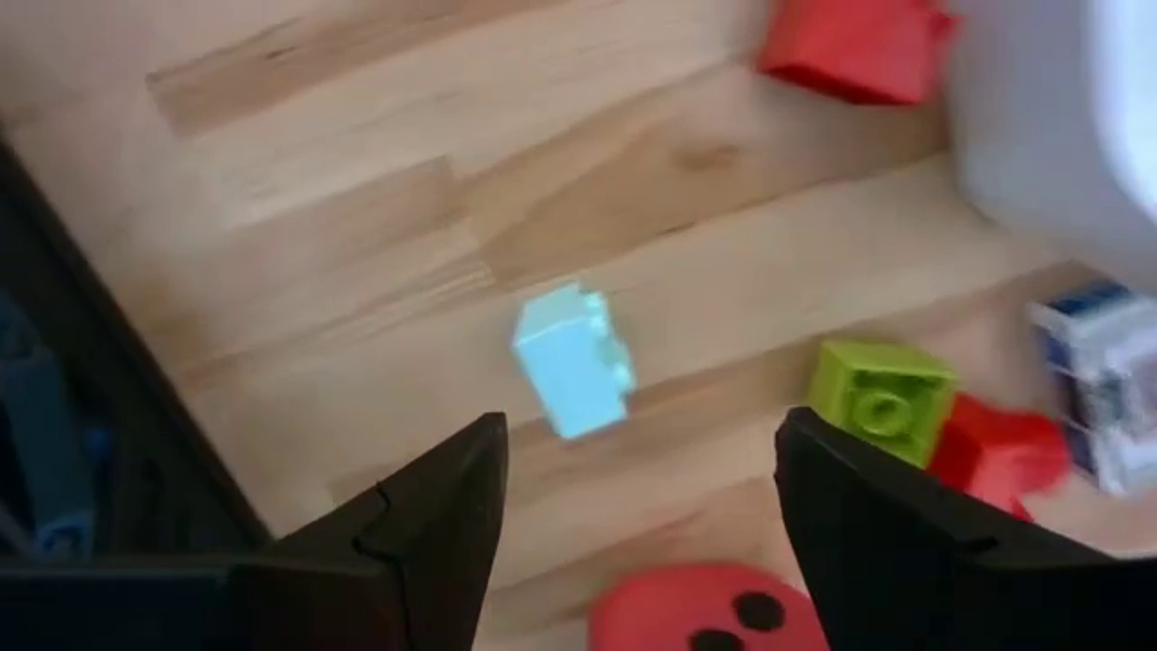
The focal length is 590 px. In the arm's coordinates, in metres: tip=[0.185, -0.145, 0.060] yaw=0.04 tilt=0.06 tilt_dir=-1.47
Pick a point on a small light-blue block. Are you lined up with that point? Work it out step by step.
Small light-blue block: at (573, 362)
Where the gripper would land: (617, 293)
Offset right in the image ≈ -0.012 m
Offset up in the image ≈ -0.010 m
Image right, in the arm's axes = (cos(yaw), sin(yaw)) = (cos(0.04), sin(0.04)) = (0.999, 0.040)
Image up, in the arm's axes = (-sin(yaw), cos(yaw)) = (-0.040, 0.999)
Move = offset right × image right + offset up × image up = -0.012 × (0.999, 0.040) + (-0.010) × (-0.040, 0.999) = (-0.012, -0.010) m
Goal = tip + move = (0.185, -0.145) + (-0.012, -0.010) = (0.173, -0.155) m
Length of the move = √((-0.012)² + (-0.010)²) = 0.016 m
Lined up (within 0.02 m)? 0.016 < 0.02, so yes
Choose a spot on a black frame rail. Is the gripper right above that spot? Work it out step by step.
Black frame rail: at (111, 416)
Where the gripper would land: (617, 293)
Offset right in the image ≈ -0.149 m
Offset up in the image ≈ -0.029 m
Image right, in the arm's axes = (cos(yaw), sin(yaw)) = (cos(0.04), sin(0.04)) = (0.999, 0.040)
Image up, in the arm's axes = (-sin(yaw), cos(yaw)) = (-0.040, 0.999)
Move = offset right × image right + offset up × image up = -0.149 × (0.999, 0.040) + (-0.029) × (-0.040, 0.999) = (-0.148, -0.035) m
Goal = tip + move = (0.185, -0.145) + (-0.148, -0.035) = (0.037, -0.180) m
Length of the move = √((-0.148)² + (-0.035)²) = 0.152 m
Lined up (within 0.02 m)? 0.152 ≥ 0.02, so no
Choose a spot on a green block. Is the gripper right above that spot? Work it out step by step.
Green block: at (879, 398)
Where the gripper would land: (617, 293)
Offset right in the image ≈ 0.075 m
Offset up in the image ≈ -0.025 m
Image right, in the arm's axes = (cos(yaw), sin(yaw)) = (cos(0.04), sin(0.04)) = (0.999, 0.040)
Image up, in the arm's axes = (-sin(yaw), cos(yaw)) = (-0.040, 0.999)
Move = offset right × image right + offset up × image up = 0.075 × (0.999, 0.040) + (-0.025) × (-0.040, 0.999) = (0.076, -0.022) m
Goal = tip + move = (0.185, -0.145) + (0.076, -0.022) = (0.261, -0.167) m
Length of the move = √(0.076² + (-0.022)²) = 0.079 m
Lined up (within 0.02 m)? 0.079 ≥ 0.02, so no
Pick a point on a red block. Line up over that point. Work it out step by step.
Red block: at (1006, 452)
Where the gripper would land: (617, 293)
Offset right in the image ≈ 0.111 m
Offset up in the image ≈ -0.038 m
Image right, in the arm's axes = (cos(yaw), sin(yaw)) = (cos(0.04), sin(0.04)) = (0.999, 0.040)
Image up, in the arm's axes = (-sin(yaw), cos(yaw)) = (-0.040, 0.999)
Move = offset right × image right + offset up × image up = 0.111 × (0.999, 0.040) + (-0.038) × (-0.040, 0.999) = (0.112, -0.034) m
Goal = tip + move = (0.185, -0.145) + (0.112, -0.034) = (0.297, -0.179) m
Length of the move = √(0.112² + (-0.034)²) = 0.117 m
Already lined up (within 0.02 m)? 0.117 ≥ 0.02, so no
